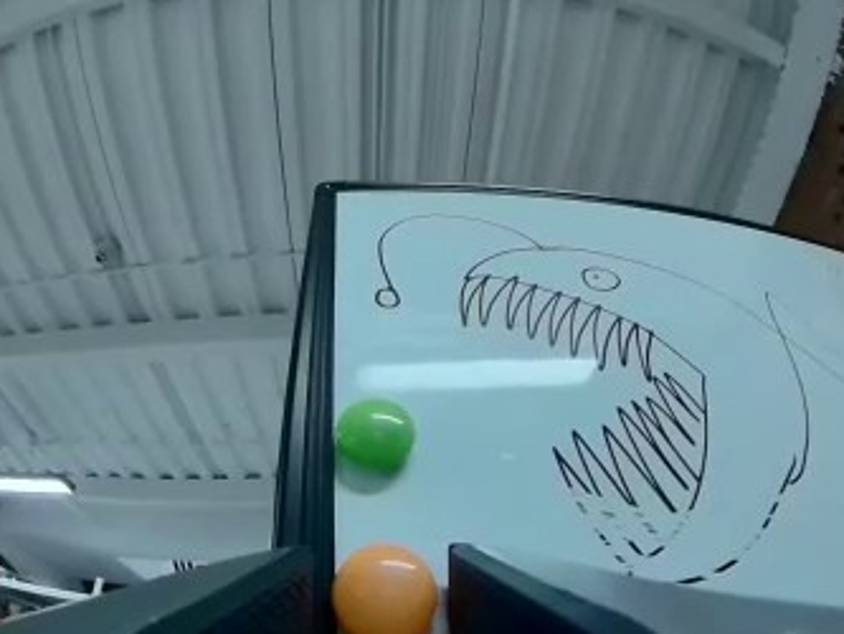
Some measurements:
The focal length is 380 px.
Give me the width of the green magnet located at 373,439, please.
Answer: About 2.9 centimetres
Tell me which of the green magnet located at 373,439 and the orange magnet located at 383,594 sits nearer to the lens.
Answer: The orange magnet
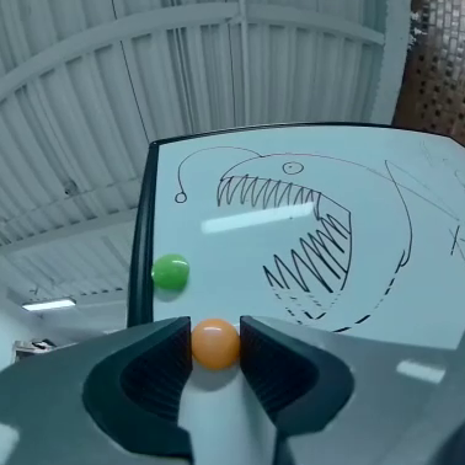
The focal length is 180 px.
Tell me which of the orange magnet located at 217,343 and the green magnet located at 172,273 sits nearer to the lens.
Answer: The orange magnet
